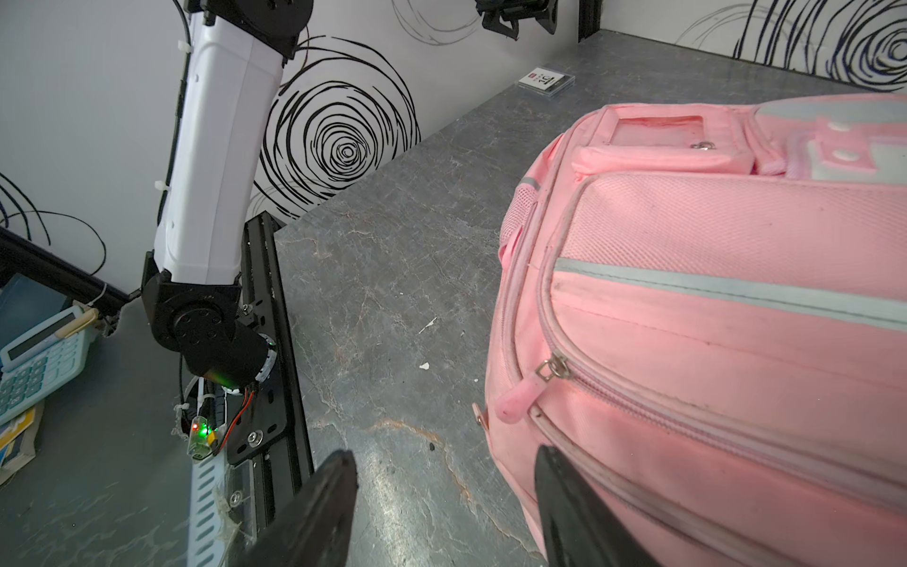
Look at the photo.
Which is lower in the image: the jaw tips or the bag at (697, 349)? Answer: the jaw tips
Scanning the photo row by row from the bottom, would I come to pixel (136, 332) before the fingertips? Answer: no
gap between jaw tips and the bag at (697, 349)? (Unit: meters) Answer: 0.114
